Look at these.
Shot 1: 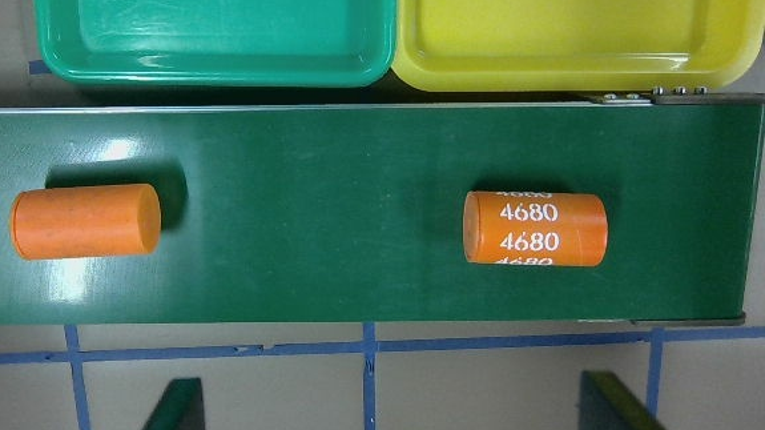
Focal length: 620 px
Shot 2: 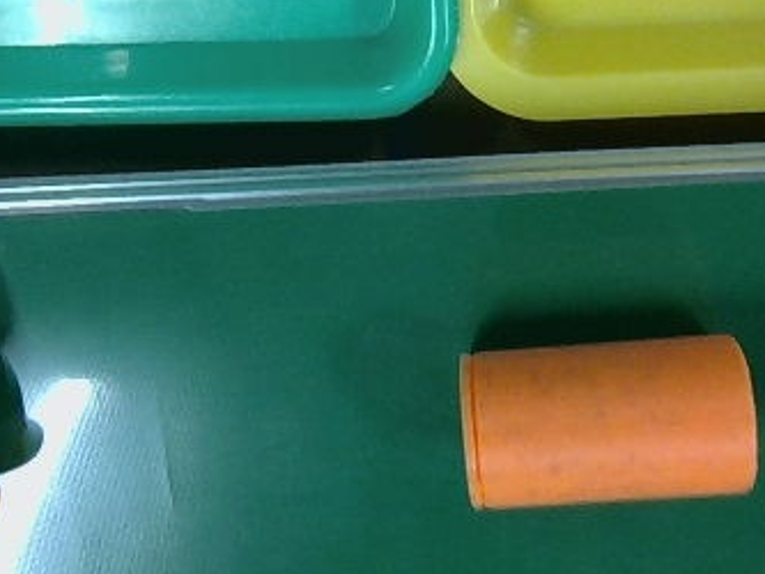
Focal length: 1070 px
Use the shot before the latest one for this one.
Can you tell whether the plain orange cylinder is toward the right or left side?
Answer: left
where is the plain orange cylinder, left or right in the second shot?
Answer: right
